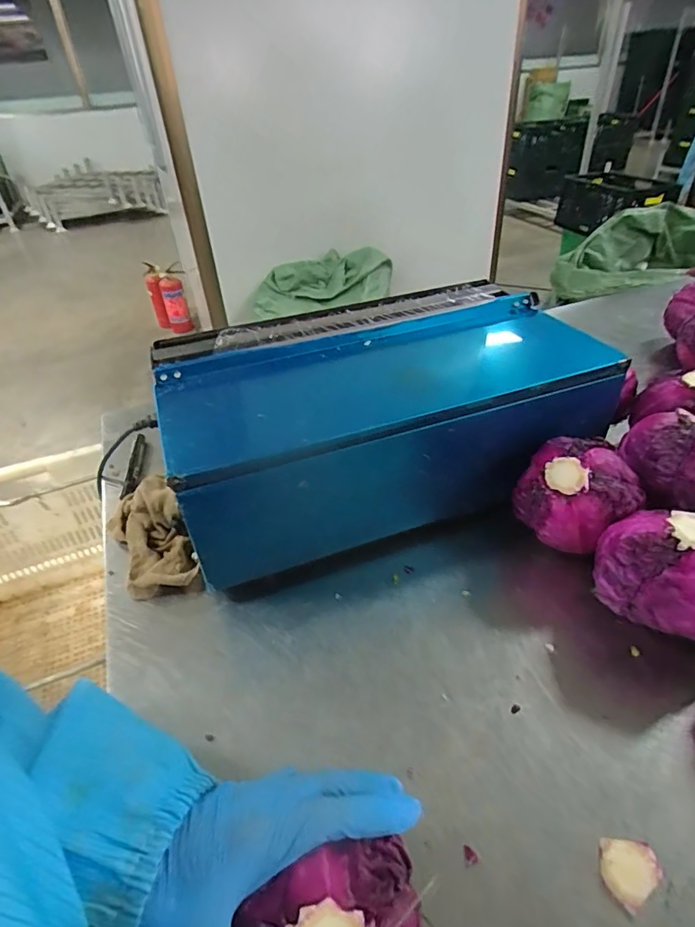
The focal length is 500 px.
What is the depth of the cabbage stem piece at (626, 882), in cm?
33.8
